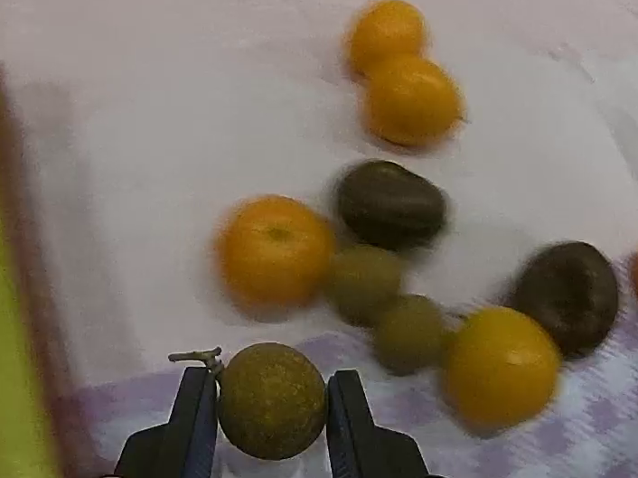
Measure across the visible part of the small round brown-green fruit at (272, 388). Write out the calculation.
Physical span ≈ 2.6 cm
Edge pixels: (272, 343), (272, 461)
Span in pixels = 461 - 343 = 118 px
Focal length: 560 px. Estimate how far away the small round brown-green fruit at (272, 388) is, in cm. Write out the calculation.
Distance = focal length × physical span / span in pixels = 560 × 2.6 / 118 = 12.3 cm
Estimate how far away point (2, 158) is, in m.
0.161
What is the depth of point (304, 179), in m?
0.216
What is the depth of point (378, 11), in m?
0.224
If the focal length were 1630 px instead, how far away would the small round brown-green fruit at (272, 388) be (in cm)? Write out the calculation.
Distance = focal length × physical span / span in pixels = 1630 × 2.6 / 118 = 35.9 cm
